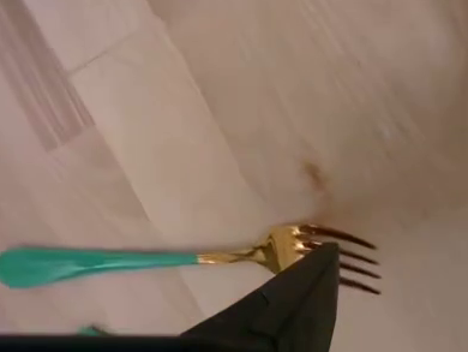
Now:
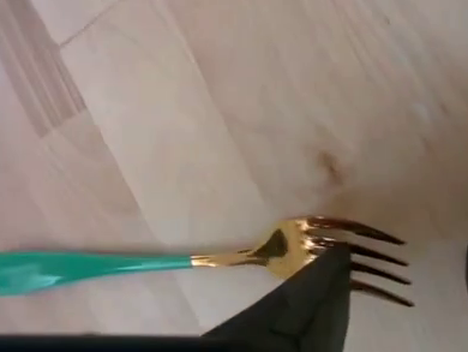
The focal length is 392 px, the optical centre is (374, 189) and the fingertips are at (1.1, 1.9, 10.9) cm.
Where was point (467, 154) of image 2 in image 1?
[420, 166]
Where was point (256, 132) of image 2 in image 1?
[251, 147]
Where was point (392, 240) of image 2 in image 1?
[367, 245]
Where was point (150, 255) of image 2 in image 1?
[155, 253]
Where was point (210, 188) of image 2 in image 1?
[212, 196]
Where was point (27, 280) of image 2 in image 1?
[36, 275]
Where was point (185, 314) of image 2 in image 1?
[188, 303]
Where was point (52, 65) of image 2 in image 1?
[61, 88]
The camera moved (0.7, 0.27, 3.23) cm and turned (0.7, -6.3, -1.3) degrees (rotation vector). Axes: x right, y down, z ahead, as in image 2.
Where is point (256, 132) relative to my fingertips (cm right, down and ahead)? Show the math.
Match in image 1: (251, 147)
Lens distortion: small
Without the rotation = (251, 147) rotated by (-0.7, 6.3, 1.3) degrees = (298, 151)
Parallax in x = 298 - 256 = 42 px
Pixels from centre = 298 - 374 = -76 px
Depth = (focal length * move right - pixels from centre * move ahead) / parallax = (392 * 0.7 - (-76) * 3.23) / 42 = (274.4 - (-245.48)) / 42 = 519.88 / 42 = 12.4 cm
Right of the camera = (x - centre x) * depth / focal length = (256 - 374) * 12.4 / 392 = -3.7 cm
Down from the camera = (y - centre y) * depth / focal length = (132 - 189) * 12.4 / 392 = -1.8 cm
From the fingertips = (right, down, depth) - fingertips = (-3.7, -1.8, 12.4) - (1.1, 1.9, 10.9) = (-4.8, -3.7, 1.5) cm
Between the fingers? no
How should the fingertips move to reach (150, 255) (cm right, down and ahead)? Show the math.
Match in image 1: (155, 253)
Lens distortion: small
Without the rotation = (155, 253) rotated by (-0.7, 6.3, 1.3) degrees = (207, 250)
Parallax in x = 207 - 150 = 57 px
Pixels from centre = 207 - 374 = -167 px
Depth = (focal length * move right - pixels from centre * move ahead) / parallax = (392 * 0.7 - (-167) * 3.23) / 57 = (274.4 - (-539.41)) / 57 = 813.81 / 57 = 14.3 cm
Right of the camera = (x - centre x) * depth / focal length = (150 - 374) * 14.3 / 392 = -8.2 cm
Down from the camera = (y - centre y) * depth / focal length = (255 - 189) * 14.3 / 392 = 2.4 cm
From the fingertips = (right, down, depth) - fingertips = (-8.2, 2.4, 14.3) - (1.1, 1.9, 10.9) = (-9.3, 0.5, 3.4) cm
Between the fingers? no
